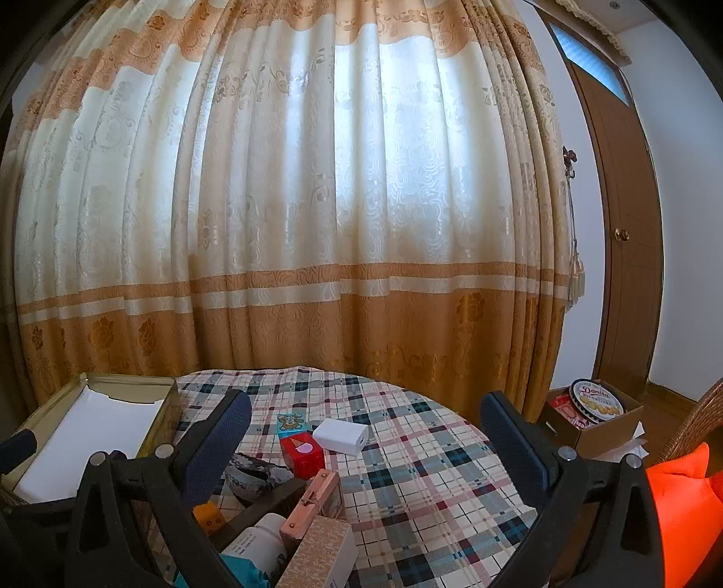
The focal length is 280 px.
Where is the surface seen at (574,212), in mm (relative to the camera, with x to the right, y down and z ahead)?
(759, -358, 747)

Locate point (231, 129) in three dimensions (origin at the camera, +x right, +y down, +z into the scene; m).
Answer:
(-0.283, -0.386, 0.446)

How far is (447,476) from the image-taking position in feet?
0.722

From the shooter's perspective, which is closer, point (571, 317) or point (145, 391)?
point (145, 391)

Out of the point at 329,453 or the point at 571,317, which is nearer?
the point at 329,453

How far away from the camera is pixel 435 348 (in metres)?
0.651

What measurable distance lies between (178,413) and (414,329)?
0.522 meters

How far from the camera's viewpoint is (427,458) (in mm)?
251

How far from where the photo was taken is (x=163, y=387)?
32.0 cm

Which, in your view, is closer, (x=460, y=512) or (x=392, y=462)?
(x=460, y=512)

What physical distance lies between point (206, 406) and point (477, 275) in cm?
65.9

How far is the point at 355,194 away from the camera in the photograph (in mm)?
547

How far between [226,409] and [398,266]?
574 mm

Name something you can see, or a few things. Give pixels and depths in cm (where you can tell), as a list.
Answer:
- red box [304,456]: 22.9 cm
- wooden door [628,234]
- white bottle [262,538]: 12.9 cm
- white charger [341,435]: 27.7 cm
- biscuit tin [596,406]

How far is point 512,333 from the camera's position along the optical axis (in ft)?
1.991

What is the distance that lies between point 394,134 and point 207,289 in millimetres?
535

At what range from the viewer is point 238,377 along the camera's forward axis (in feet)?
1.452

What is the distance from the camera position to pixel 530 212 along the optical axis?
0.569 meters
